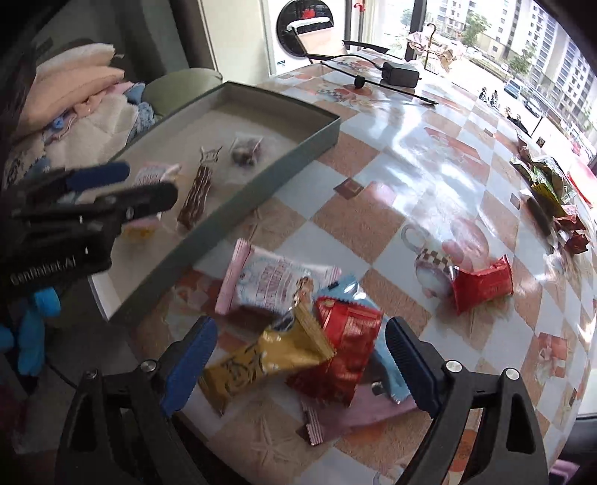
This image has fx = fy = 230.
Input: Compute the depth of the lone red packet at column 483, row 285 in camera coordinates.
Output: I'd estimate 14.4 cm.
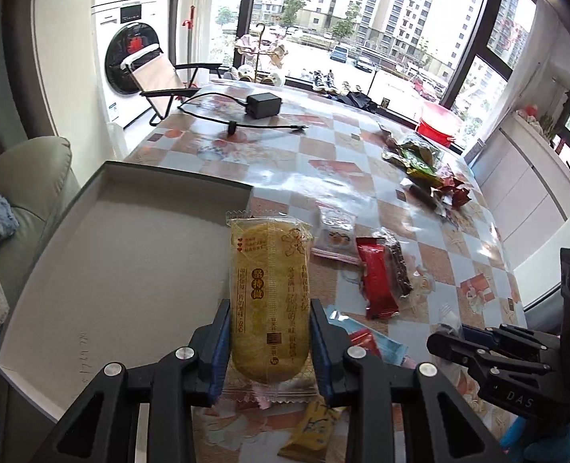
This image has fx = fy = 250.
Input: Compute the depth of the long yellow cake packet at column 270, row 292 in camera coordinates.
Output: I'd estimate 10.7 cm.
